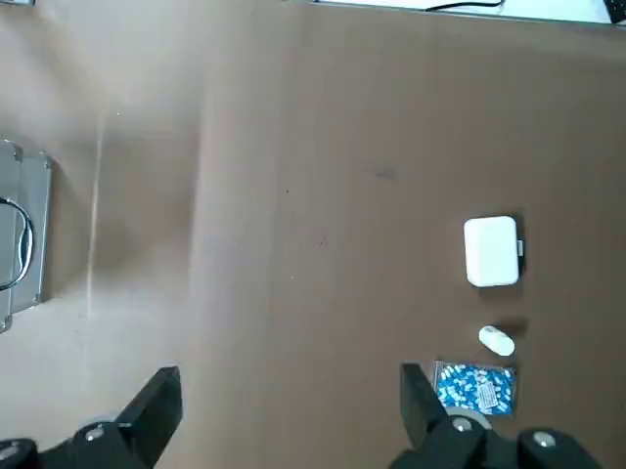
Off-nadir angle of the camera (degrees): 3 degrees
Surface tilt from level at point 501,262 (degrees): 1 degree
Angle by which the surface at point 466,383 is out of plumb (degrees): 86 degrees
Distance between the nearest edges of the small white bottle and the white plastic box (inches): 3 in
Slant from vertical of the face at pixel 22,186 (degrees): 2 degrees
